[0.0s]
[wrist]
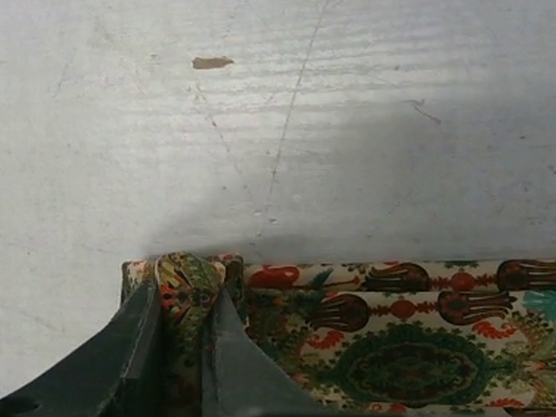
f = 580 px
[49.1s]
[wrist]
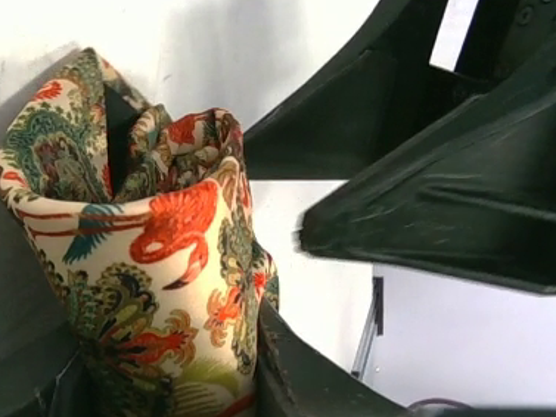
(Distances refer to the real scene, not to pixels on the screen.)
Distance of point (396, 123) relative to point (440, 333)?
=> about 0.665 m
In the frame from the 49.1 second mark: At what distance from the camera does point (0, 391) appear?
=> about 0.074 m
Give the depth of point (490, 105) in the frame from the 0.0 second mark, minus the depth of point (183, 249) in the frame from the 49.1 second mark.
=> 0.087 m
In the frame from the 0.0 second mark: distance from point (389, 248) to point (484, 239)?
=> about 0.026 m
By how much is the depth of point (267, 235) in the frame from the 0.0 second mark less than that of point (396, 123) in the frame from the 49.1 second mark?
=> 0.056 m
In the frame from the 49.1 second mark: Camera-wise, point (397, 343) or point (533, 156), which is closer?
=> point (533, 156)
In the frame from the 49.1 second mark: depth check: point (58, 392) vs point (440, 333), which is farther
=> point (440, 333)
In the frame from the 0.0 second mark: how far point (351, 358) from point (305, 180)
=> about 0.054 m
